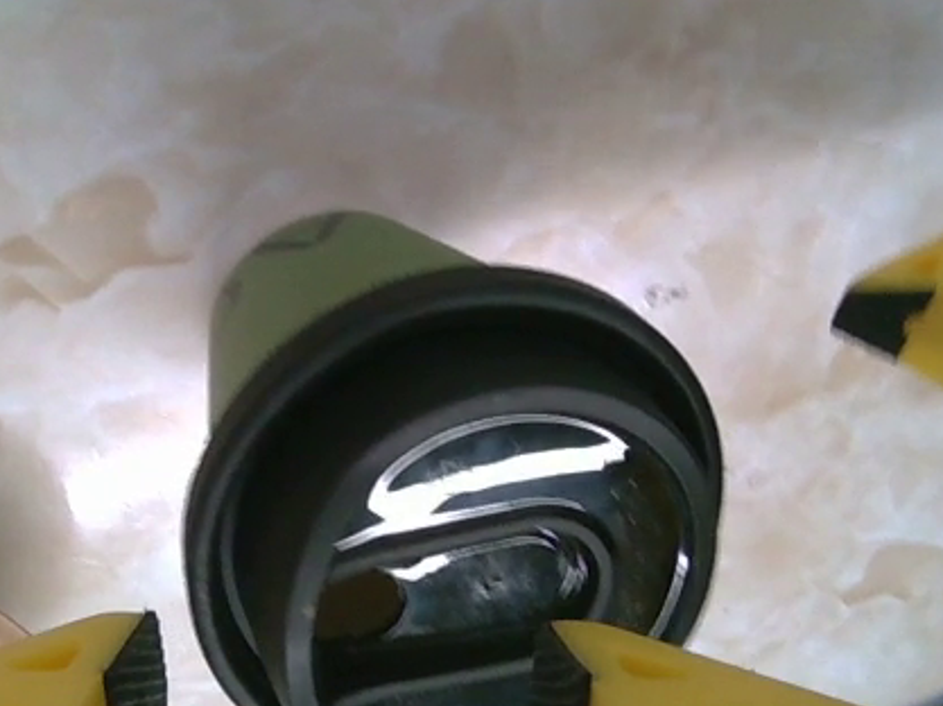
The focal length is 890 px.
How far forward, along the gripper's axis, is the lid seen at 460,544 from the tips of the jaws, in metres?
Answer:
That'd be 0.031 metres.
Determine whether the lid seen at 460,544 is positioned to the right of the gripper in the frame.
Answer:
Yes
